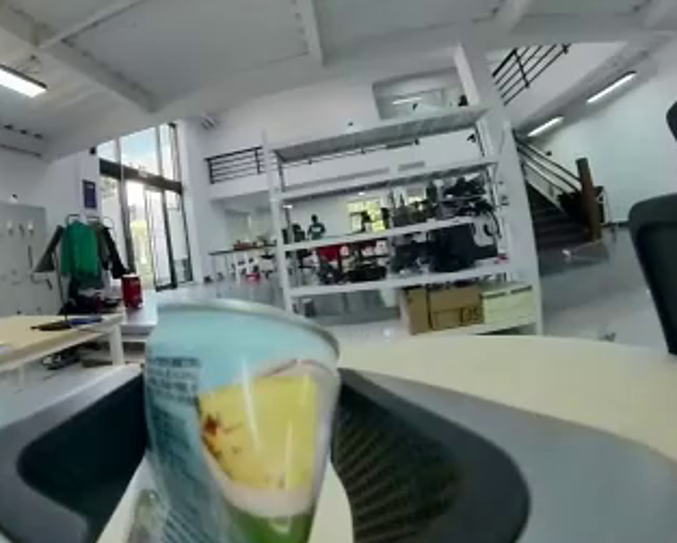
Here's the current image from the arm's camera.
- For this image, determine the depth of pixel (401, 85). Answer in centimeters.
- roughly 688.6 centimeters
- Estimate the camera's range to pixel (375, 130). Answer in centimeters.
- roughly 249.4 centimeters
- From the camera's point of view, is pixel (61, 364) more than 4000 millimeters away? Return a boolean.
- false
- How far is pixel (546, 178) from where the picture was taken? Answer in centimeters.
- roughly 558.2 centimeters
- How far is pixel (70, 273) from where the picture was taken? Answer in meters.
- roughly 3.336 meters
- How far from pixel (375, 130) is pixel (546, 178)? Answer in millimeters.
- roughly 4678 millimeters
